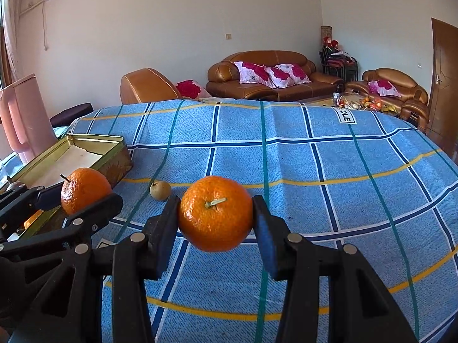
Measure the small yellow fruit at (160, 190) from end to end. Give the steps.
True size ≈ 2.7 cm
Edge pixels: (149, 190), (171, 190)
Size in pixels = 171 - 149 = 22 px
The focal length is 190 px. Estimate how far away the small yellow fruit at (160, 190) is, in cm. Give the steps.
Distance = focal length × true size / size in pixels = 190 × 2.7 / 22 = 23.3 cm
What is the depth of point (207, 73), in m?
2.613
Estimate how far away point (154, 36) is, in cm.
208.7
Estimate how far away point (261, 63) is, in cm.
255.4
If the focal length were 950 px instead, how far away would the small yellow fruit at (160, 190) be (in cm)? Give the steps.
Distance = focal length × true size / size in pixels = 950 × 2.7 / 22 = 116.6 cm
